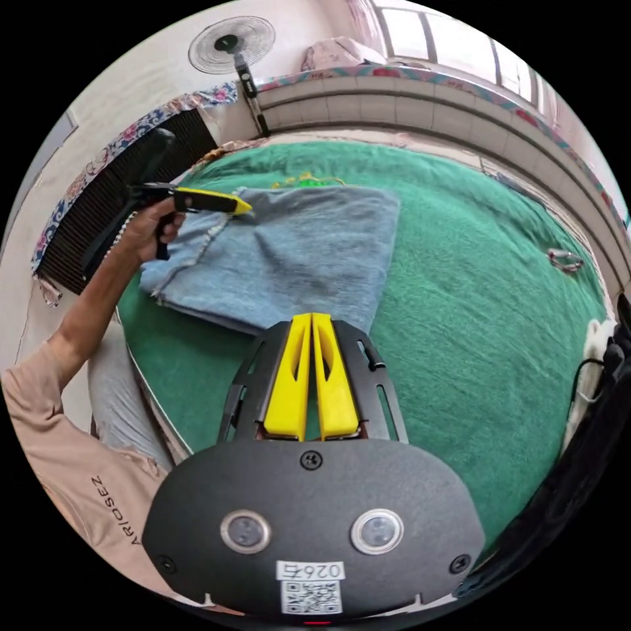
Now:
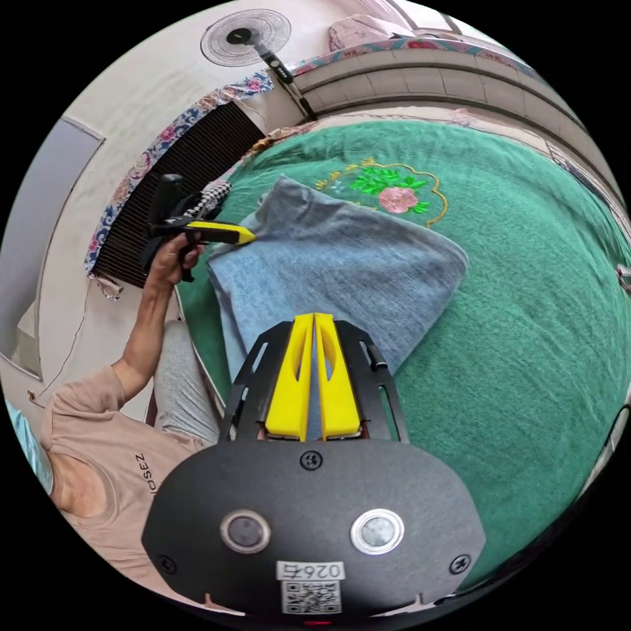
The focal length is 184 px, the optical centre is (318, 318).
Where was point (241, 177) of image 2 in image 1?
[189, 184]
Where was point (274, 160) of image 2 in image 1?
[222, 170]
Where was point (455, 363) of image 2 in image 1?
[375, 332]
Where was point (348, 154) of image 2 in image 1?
[289, 169]
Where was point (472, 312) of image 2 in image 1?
[388, 289]
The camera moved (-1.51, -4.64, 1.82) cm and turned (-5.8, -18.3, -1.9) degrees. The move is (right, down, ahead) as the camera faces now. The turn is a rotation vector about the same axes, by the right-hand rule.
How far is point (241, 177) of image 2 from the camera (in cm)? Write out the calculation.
Same point in image 1: (189, 184)
Lens distortion: too large to triangulate
Depth ≈ 71.4 cm
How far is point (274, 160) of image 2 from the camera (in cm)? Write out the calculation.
Same point in image 1: (222, 170)
Lens distortion: too large to triangulate
Depth ≈ 57.9 cm
